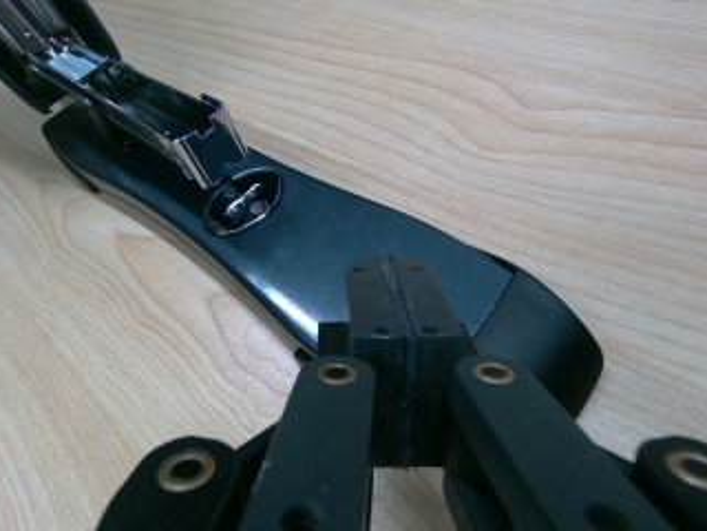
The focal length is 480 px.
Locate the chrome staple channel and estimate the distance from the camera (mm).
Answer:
(129,100), 154 mm

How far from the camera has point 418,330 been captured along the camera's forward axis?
0.237 feet

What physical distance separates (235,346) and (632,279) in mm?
109

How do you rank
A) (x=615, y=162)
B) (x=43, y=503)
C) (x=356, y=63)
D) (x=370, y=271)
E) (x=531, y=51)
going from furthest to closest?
(x=356, y=63) > (x=531, y=51) > (x=615, y=162) > (x=43, y=503) > (x=370, y=271)

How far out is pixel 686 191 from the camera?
135 millimetres

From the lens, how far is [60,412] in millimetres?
139

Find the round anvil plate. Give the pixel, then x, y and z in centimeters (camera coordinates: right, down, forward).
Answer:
(244,200), at (-3.5, -2.1, 15.1)

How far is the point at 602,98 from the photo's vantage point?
165 mm

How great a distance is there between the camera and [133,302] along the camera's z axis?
158 millimetres

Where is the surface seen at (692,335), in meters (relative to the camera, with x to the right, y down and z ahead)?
(0.078, 0.016, 0.112)

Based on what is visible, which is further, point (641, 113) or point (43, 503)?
point (641, 113)

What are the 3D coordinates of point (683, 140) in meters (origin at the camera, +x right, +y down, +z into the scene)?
(0.100, -0.038, 0.146)

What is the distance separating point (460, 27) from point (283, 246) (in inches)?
5.52

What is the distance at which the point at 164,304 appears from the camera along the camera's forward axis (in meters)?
0.155

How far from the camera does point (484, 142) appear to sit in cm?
16.5

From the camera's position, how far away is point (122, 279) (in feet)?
0.545

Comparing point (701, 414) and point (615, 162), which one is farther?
point (615, 162)

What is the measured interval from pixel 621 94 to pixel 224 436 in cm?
16.6

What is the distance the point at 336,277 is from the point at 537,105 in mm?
101
